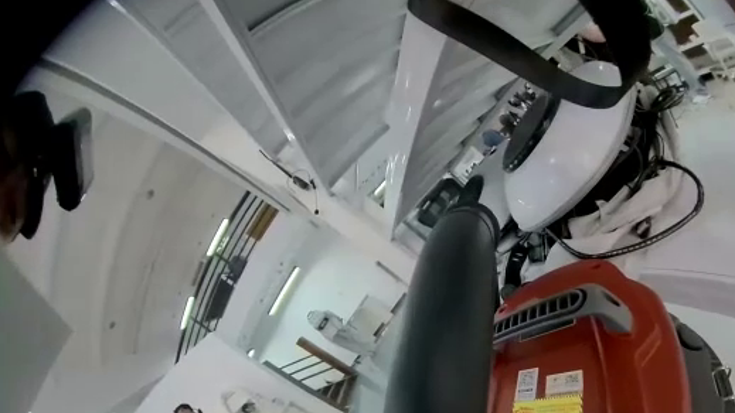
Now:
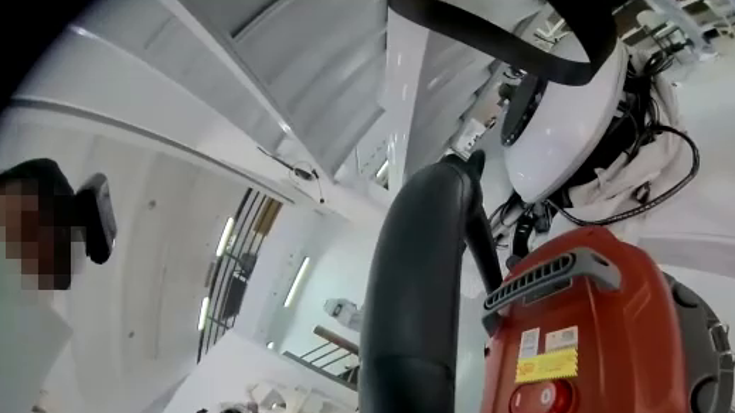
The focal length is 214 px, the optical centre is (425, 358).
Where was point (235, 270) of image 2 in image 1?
[224, 273]
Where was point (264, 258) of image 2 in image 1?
[253, 263]
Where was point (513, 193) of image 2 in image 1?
[509, 220]
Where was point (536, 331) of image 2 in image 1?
[534, 372]
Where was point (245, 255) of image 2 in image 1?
[235, 258]
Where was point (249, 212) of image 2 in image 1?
[245, 216]
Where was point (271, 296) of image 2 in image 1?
[256, 302]
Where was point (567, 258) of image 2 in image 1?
[576, 295]
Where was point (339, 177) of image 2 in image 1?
[336, 190]
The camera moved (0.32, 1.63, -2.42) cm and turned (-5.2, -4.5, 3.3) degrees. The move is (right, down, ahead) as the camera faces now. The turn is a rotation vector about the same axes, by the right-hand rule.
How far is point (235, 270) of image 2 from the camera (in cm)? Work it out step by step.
Same point in image 1: (224, 273)
Lens distortion: too large to triangulate
Depth by eye ≈ 314.6 cm
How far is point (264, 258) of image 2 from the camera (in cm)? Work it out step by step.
Same point in image 1: (253, 263)
Lens distortion: too large to triangulate
Depth by eye ≈ 326.0 cm
